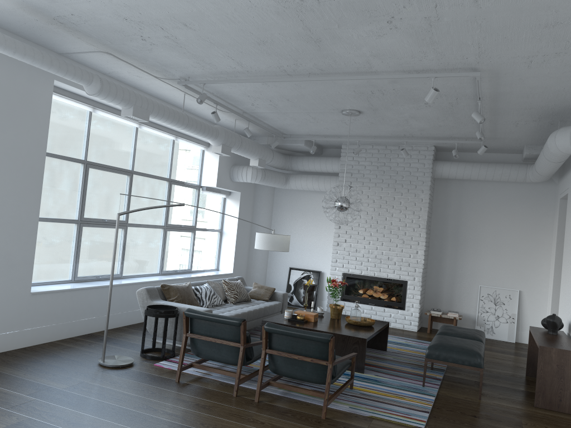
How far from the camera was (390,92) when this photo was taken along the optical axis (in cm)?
571

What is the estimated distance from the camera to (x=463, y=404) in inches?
191

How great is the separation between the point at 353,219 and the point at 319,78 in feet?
7.00

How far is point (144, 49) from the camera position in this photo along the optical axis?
503 centimetres

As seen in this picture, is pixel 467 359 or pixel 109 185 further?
pixel 109 185

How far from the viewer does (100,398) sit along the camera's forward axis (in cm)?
409

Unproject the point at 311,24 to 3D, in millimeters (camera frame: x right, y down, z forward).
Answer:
(216, -1543, 4029)

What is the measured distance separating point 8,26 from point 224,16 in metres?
2.29

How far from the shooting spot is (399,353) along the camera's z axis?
21.9 feet

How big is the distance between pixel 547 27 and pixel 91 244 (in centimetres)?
2075

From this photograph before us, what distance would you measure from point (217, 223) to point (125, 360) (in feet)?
126

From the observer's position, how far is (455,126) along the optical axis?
7046 millimetres

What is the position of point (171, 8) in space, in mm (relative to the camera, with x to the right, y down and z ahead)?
(-916, -1654, 3971)

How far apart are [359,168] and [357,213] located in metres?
2.63

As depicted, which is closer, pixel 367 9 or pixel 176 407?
pixel 367 9

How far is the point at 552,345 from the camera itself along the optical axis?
16.6 ft

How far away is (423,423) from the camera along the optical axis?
4.20 m

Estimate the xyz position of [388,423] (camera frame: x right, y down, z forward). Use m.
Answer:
(0.86, 1.76, 4.15)

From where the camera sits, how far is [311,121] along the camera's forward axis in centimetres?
758

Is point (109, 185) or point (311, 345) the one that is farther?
point (109, 185)

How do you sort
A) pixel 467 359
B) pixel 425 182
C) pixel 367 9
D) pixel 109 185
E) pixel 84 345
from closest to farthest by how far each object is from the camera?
pixel 367 9 → pixel 467 359 → pixel 84 345 → pixel 425 182 → pixel 109 185

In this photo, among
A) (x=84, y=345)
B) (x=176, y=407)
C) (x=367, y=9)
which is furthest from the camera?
(x=84, y=345)

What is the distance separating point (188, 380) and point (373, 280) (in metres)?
4.78
